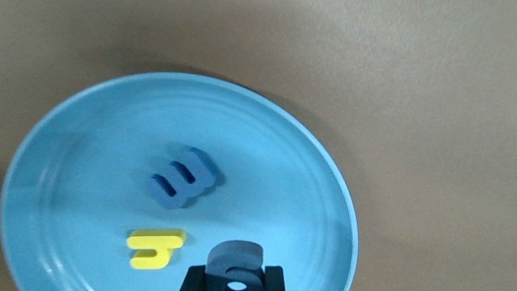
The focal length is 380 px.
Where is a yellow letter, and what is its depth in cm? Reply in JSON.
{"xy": [155, 250], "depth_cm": 23.0}
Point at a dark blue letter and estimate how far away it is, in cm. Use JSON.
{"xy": [237, 279], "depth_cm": 14.3}
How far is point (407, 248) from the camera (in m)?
0.235
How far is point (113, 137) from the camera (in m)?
0.207
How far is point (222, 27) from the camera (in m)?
0.197
